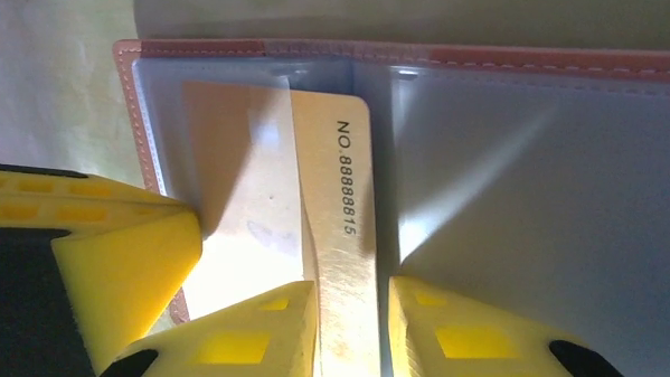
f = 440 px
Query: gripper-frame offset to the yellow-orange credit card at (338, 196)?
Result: left: 0.1 inches; up: 0.9 inches; forward: 0.2 inches
